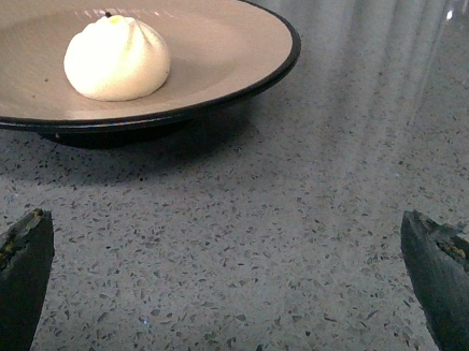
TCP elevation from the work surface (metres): 0.058
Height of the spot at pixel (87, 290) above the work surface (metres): 0.000
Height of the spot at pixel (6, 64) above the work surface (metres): 0.026
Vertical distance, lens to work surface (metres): 0.128
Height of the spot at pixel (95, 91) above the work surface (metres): 0.029
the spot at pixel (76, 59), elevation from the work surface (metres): 0.044
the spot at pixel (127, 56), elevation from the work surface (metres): 0.048
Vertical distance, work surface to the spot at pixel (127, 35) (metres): 0.057
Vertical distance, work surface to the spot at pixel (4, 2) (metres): 0.051
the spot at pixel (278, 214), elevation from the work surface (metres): 0.000
